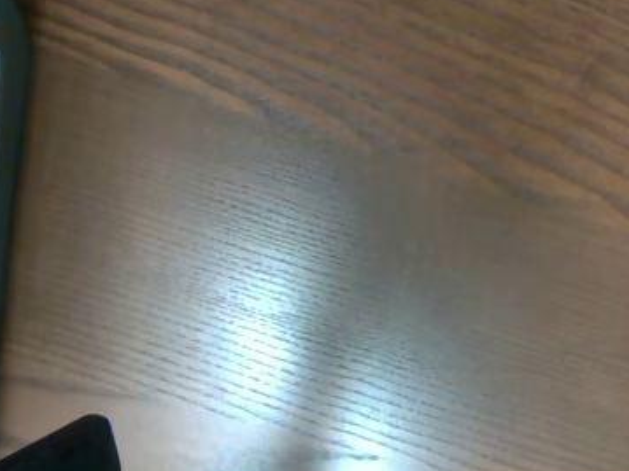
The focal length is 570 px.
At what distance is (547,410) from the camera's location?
13.21 inches

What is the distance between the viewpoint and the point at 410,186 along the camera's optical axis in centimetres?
30.1

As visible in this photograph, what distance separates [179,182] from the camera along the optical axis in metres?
0.309

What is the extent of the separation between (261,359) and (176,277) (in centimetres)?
6.8

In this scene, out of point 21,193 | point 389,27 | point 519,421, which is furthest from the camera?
point 519,421

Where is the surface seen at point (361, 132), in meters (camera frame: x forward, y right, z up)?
(0.295, 0.025, 0.053)

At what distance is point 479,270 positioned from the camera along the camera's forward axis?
1.024 ft

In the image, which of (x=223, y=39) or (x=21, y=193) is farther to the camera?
(x=21, y=193)

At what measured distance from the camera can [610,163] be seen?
291mm

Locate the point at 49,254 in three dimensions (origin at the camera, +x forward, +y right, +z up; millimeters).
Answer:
(325, -141, -11)

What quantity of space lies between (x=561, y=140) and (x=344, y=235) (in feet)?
0.415

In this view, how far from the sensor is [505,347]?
325 millimetres

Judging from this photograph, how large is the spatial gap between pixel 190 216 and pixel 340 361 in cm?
11.8

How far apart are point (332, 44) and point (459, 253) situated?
0.129 metres

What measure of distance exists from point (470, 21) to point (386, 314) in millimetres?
162

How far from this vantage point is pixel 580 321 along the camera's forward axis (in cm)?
31.7

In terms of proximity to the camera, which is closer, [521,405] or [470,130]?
[470,130]

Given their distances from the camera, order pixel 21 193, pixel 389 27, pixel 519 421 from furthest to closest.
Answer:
pixel 519 421 → pixel 21 193 → pixel 389 27

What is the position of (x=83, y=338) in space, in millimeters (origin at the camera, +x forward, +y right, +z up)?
(338, -130, -59)

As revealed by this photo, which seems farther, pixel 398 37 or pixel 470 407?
pixel 470 407

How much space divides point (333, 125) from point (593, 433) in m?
0.250

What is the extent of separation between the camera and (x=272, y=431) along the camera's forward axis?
0.349m

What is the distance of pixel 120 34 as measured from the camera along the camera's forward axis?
0.290 m
